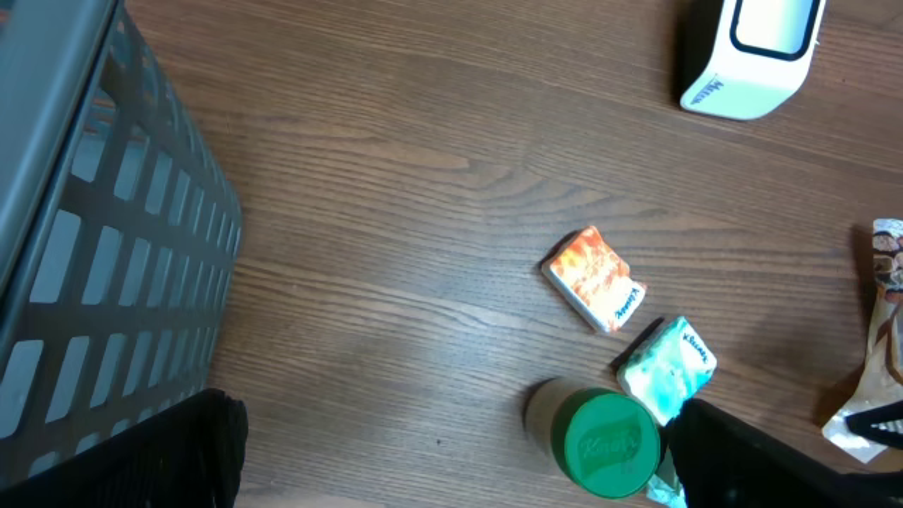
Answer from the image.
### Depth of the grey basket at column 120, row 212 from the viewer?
Around 15.5 cm

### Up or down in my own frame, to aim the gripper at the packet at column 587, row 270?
Down

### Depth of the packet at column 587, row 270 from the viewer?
Around 36.6 cm

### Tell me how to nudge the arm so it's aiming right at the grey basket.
Left: 11.3 cm; up: 1.7 cm

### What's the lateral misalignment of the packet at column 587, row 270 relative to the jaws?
Right: 10.7 cm

